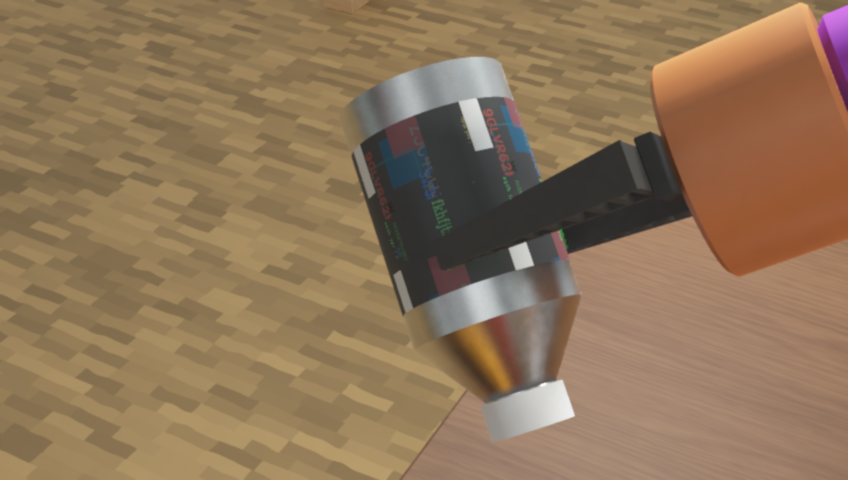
The real-world distance between the surface at (550,45) and the bottle @ (435,185) is approximately 1.888 metres.
Of the bottle @ (435,185) and the surface at (550,45), the one with the larger depth is the surface at (550,45).
In camera coordinates, the surface at (677,209) has a depth of 0.420 metres.
In camera coordinates, the surface at (746,158) has a depth of 0.342 metres.
Between the surface at (446,112) and the surface at (691,477), the lens is nearest to the surface at (446,112).
The camera sees the surface at (776,189) at a depth of 0.342 metres.
